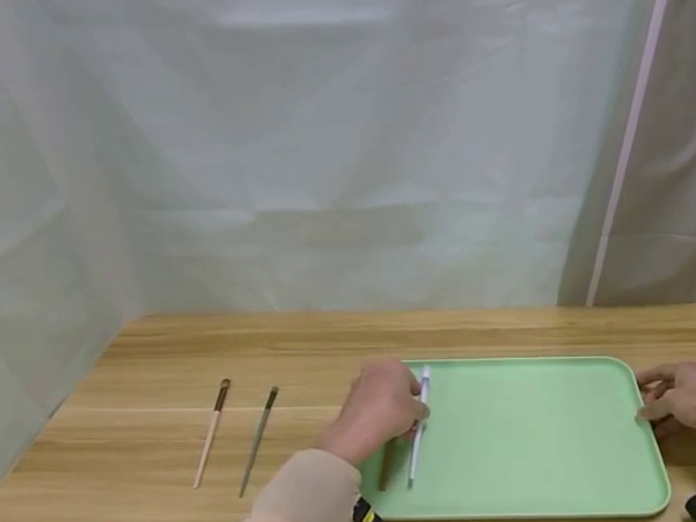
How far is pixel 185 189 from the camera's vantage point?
0.744 meters

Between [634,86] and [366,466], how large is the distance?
50.6 centimetres

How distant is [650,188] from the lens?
2.053 ft

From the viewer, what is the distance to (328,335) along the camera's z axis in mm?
780

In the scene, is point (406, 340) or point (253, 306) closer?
point (406, 340)

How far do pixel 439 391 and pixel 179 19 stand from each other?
0.493 meters

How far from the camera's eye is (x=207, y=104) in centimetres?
68.0

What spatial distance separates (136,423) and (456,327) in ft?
1.292

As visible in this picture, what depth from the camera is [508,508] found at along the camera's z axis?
50.8 cm

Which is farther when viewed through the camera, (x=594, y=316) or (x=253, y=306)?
(x=253, y=306)

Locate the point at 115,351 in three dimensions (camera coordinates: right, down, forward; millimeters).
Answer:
(-294, 132, 818)

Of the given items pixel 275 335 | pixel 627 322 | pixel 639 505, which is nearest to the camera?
pixel 639 505

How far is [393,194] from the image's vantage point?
2.341 feet

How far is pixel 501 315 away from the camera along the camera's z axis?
77.0 cm

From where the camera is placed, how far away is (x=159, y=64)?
2.158 feet

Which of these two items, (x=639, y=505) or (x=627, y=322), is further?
(x=627, y=322)

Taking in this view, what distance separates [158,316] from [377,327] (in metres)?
0.305

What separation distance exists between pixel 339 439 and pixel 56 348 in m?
0.436

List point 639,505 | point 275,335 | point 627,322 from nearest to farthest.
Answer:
point 639,505 < point 627,322 < point 275,335

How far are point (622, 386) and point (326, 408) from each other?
33.6cm

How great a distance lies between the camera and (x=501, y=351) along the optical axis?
67.7 centimetres

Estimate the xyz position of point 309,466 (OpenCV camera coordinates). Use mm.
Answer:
(-29, 173, 444)

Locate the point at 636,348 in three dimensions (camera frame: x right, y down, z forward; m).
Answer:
(0.348, 0.117, 0.651)
